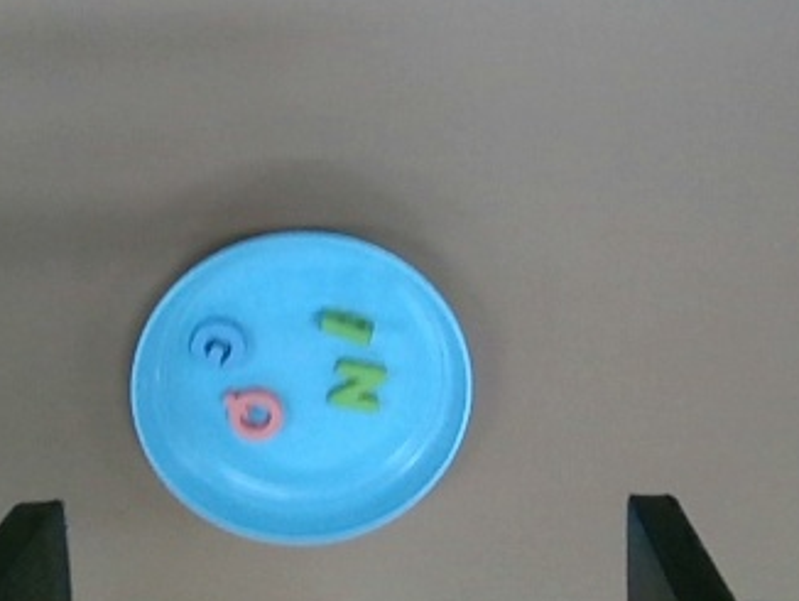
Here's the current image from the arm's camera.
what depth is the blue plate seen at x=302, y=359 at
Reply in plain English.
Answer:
The blue plate seen at x=302, y=359 appears at a camera distance of 56.9 cm.
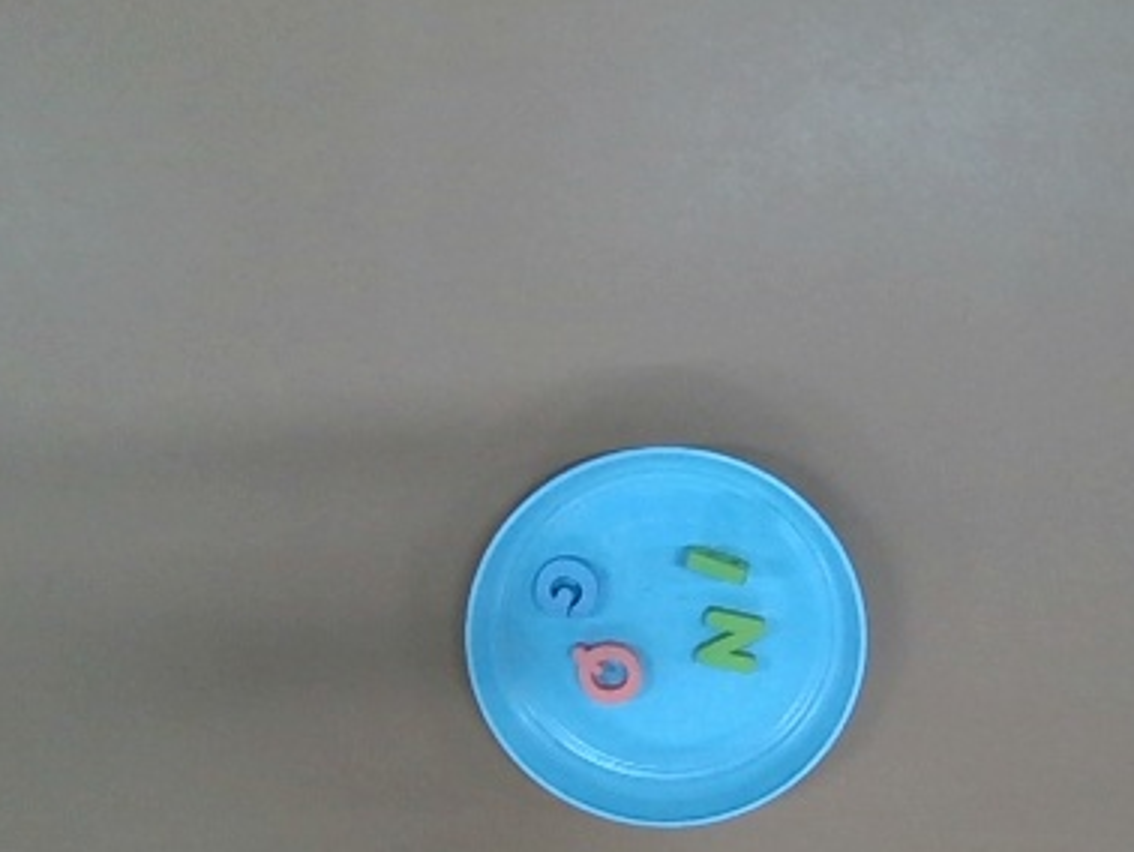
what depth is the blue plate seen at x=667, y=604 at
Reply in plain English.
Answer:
The blue plate seen at x=667, y=604 appears at a camera distance of 59.0 cm.
